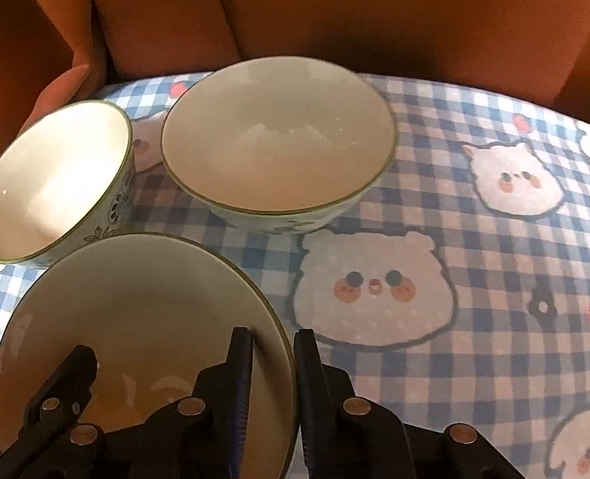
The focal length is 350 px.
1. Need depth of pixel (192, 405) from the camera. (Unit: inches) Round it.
Its depth is about 3 inches.
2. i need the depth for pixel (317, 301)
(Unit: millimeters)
It's roughly 200 millimeters from the lens.
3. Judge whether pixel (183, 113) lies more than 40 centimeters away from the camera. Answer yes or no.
No.
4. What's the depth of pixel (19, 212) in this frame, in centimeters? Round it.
About 19 centimeters from the camera.
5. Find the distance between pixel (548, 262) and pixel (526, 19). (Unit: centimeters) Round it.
Approximately 21 centimeters.
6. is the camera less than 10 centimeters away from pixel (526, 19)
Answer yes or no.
No.
